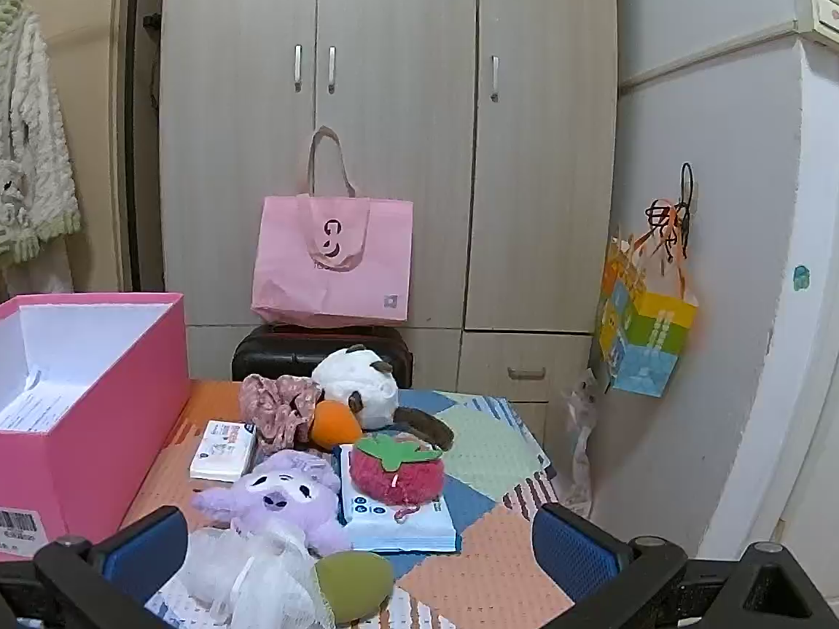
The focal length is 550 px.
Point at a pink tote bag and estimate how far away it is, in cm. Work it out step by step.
Pixel: (332, 256)
Edges: (261, 222), (411, 233)
Size in pixels = √((411 − 261)² + (233 − 222)²) = 150 px
Actual size ≈ 31.4 cm
Depth = focal length × actual size / size in pixels = 550 × 31.4 / 150 = 115.1 cm
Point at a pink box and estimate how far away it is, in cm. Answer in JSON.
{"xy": [40, 414], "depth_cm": 49.8}
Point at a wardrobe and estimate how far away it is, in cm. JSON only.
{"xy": [437, 22], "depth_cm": 98.8}
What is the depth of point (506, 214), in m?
1.167
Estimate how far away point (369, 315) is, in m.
1.081
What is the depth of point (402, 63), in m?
1.029
